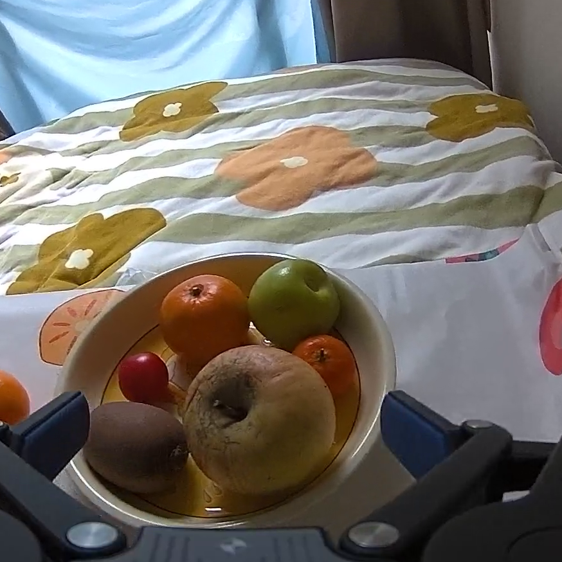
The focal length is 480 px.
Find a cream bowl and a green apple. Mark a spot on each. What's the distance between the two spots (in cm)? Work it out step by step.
Cream bowl: pixel (380, 338), depth: about 25.7 cm
Green apple: pixel (293, 302), depth: about 27.3 cm
Gap in the image plane: about 5.1 cm
Depth gap = 27.3 - 25.7 = 1.6 cm
Distance = sqrt(gap in the image plane^2 + depth gap^2) = sqrt(5.1^2 + 1.6^2) = 5.3 cm
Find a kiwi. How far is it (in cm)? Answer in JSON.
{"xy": [135, 447], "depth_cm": 23.1}
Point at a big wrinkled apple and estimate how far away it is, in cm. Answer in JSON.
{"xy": [256, 421], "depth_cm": 19.8}
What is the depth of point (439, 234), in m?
0.61
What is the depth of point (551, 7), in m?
0.73
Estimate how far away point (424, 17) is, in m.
1.16
